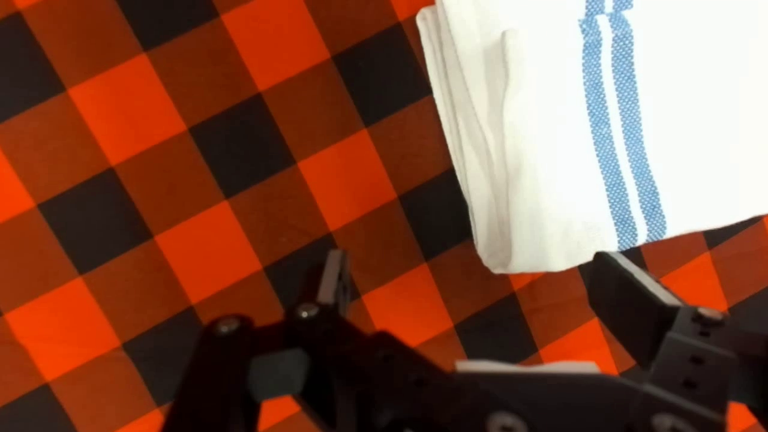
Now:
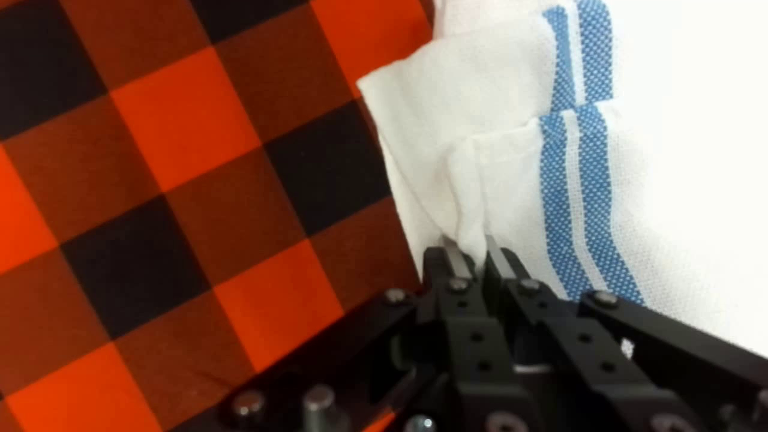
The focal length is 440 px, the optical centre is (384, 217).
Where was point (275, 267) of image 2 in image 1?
[341, 149]
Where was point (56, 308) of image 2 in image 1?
[187, 175]
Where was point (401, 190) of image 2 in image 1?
[436, 88]
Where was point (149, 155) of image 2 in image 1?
[250, 62]
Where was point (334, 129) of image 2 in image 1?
[384, 44]
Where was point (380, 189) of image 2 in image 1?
[421, 91]
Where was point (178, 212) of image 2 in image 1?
[271, 106]
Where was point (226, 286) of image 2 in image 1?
[307, 162]
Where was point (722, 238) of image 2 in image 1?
[673, 121]
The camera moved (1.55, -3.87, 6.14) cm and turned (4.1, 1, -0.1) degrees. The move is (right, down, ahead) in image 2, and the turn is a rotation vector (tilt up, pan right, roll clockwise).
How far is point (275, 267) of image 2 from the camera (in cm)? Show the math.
In image 1: (341, 149)
Lens distortion: small
With the camera's turn undone = (341, 149) rotated by (-4.1, -1, 0.1) degrees = (334, 181)
Parallax in y = 181 - 267 = -86 px
Pixels from centre = 181 - 217 = -36 px
Depth = (focal length · move down - pixels from centre · move ahead) / parallax = (440 · (-3.87) - (-36) · 6.14) / (-86) = (-1702.8 - (-221.04)) / (-86) = -1481.76 / (-86) = 17.2 cm
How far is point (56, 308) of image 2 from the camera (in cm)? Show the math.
In image 1: (187, 175)
Lens distortion: small
With the camera's turn undone = (187, 175) rotated by (-4.1, -1, 0.1) degrees = (179, 206)
Parallax in x = 179 - 56 = 123 px
Pixels from centre = 179 - 384 = -205 px
Depth = (focal length · move right - pixels from centre · move ahead) / parallax = (440 · 1.55 - (-205) · 6.14) / 123 = (682 - (-1258.7)) / 123 = 1940.7 / 123 = 15.8 cm
